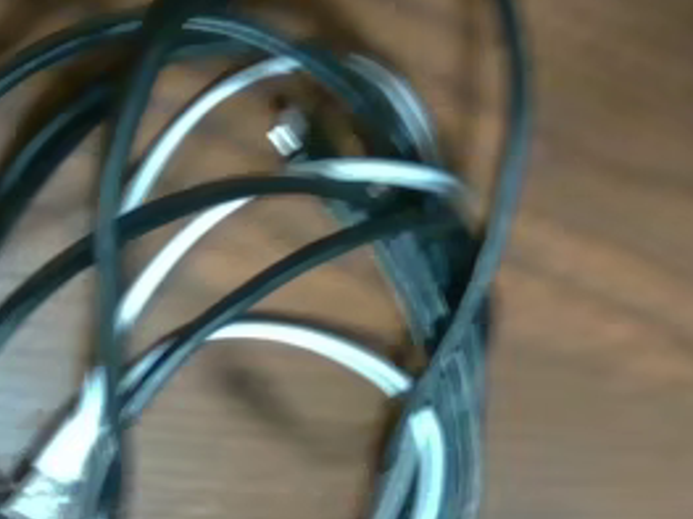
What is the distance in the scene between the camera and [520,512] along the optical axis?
0.851 feet

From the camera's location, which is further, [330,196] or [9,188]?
[330,196]

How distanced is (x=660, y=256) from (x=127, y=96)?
161mm

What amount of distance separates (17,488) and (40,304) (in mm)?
44

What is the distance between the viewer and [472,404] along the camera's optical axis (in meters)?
0.225

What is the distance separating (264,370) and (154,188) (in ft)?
0.174

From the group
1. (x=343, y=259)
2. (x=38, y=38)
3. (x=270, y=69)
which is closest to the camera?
(x=38, y=38)

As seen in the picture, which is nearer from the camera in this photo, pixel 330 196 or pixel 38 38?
pixel 38 38

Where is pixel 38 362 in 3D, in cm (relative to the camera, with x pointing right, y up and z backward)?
(-6.5, -2.2, -17.4)

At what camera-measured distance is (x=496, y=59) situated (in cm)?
20.6

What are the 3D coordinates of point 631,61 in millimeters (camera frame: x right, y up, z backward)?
(69, 49, -225)

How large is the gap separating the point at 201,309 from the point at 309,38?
0.063 meters

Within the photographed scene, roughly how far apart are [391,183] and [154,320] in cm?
6.0

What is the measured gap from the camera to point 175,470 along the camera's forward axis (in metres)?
0.198

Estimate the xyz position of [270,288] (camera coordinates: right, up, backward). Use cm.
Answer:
(-1.8, -0.7, -19.1)

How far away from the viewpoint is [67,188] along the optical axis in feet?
0.545

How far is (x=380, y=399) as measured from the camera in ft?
0.725

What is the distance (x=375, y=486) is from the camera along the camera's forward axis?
229mm

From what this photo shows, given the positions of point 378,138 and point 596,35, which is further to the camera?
point 596,35

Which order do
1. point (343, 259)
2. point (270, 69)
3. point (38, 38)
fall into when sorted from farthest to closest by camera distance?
point (343, 259) → point (270, 69) → point (38, 38)

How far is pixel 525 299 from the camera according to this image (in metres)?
0.233

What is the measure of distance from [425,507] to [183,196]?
0.107 metres

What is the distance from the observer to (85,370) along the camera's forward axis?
7.06 inches
